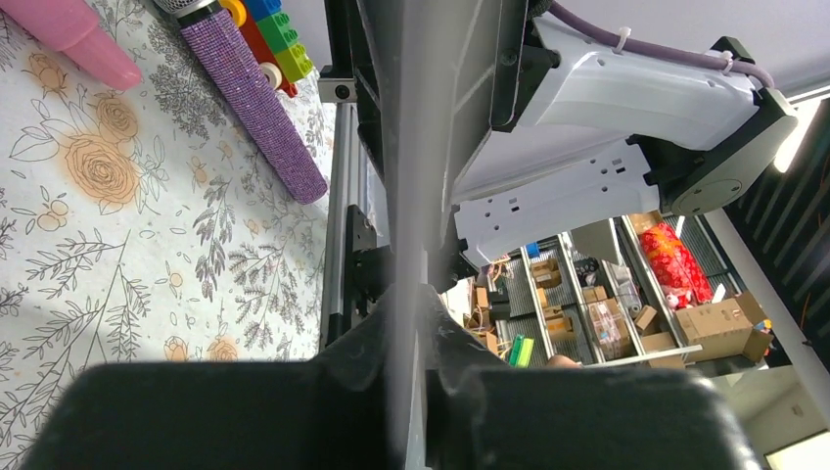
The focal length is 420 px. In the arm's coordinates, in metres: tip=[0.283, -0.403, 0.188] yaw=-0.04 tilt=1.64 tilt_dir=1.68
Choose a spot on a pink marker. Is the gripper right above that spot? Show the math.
Pink marker: at (73, 36)
Going straight down, the gripper lands at: (70, 394)
Error right in the picture ~ -0.119 m
Error up in the picture ~ 0.138 m
Picture right, in the arm's axes = (cos(yaw), sin(yaw)) = (cos(-0.04), sin(-0.04)) = (0.999, -0.040)
Picture up, in the arm's axes = (-sin(yaw), cos(yaw)) = (0.040, 0.999)
Move = error right * picture right + error up * picture up = -0.119 * (0.999, -0.040) + 0.138 * (0.040, 0.999) = (-0.113, 0.143) m
New position = tip + move = (0.283, -0.403) + (-0.113, 0.143) = (0.170, -0.260) m
Distance to move = sqrt((-0.113)**2 + 0.143**2) = 0.182 m
Lined up (within 0.02 m)? 0.182 >= 0.02, so no
